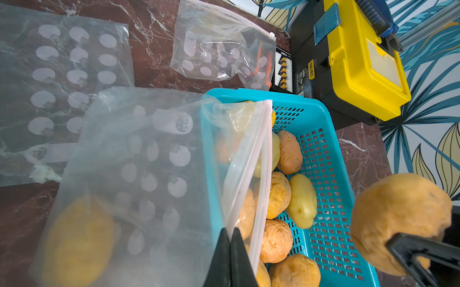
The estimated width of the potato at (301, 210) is 0.046m.
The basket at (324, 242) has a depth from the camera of 0.308m.
